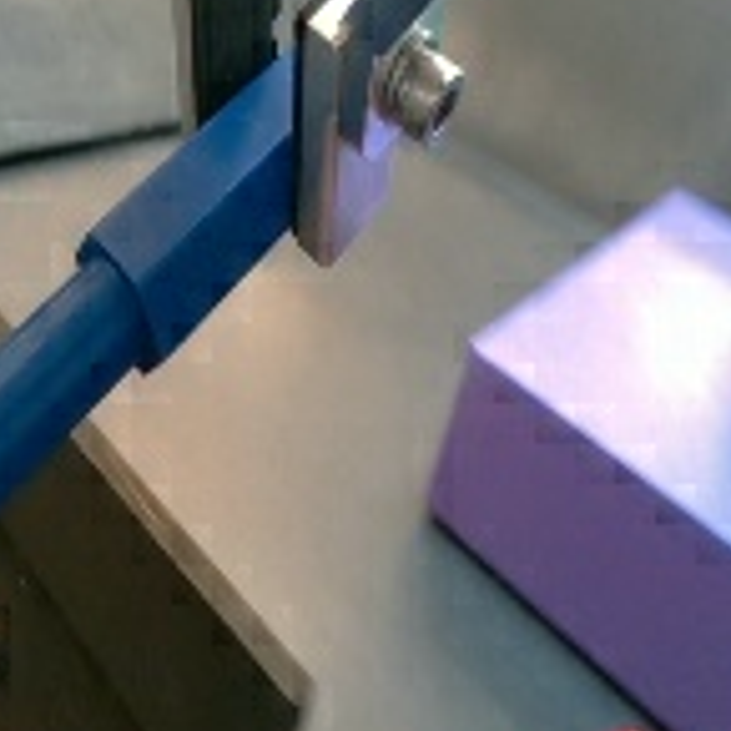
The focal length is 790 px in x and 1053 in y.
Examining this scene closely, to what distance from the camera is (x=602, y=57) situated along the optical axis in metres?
0.52

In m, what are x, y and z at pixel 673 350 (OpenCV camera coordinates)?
(0.108, -0.005, 0.300)

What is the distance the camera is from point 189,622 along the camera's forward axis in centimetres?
16.5

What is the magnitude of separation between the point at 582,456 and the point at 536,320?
0.164 ft

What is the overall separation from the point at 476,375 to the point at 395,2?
160mm

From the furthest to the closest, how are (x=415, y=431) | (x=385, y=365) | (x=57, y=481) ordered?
1. (x=385, y=365)
2. (x=415, y=431)
3. (x=57, y=481)

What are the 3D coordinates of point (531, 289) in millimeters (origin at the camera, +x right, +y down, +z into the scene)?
(88, -31, 443)

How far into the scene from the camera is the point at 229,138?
125 mm

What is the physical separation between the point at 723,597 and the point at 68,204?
286mm

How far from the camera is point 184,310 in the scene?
0.384 ft

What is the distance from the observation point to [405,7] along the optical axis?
107mm

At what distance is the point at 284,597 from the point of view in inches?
9.35

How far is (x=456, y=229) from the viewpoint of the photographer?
1.539ft

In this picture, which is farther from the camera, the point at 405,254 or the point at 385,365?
the point at 405,254

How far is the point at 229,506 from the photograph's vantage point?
0.26 metres

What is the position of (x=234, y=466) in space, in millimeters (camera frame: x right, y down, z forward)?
(-45, 26, 270)

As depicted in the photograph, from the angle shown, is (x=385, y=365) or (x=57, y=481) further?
(x=385, y=365)

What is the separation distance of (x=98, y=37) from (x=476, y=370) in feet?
0.89

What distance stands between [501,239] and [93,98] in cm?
24.2

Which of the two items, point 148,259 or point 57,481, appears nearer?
point 148,259

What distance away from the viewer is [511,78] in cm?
54.9

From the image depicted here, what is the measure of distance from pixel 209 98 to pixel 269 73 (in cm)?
1.1

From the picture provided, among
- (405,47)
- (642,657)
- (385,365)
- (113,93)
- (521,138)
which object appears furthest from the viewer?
(521,138)
